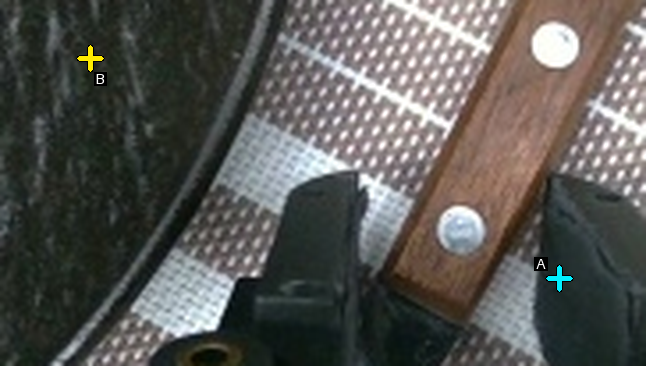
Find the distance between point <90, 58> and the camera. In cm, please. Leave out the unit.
10.4

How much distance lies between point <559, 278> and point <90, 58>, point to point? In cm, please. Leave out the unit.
6.6

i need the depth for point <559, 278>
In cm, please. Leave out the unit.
8.4

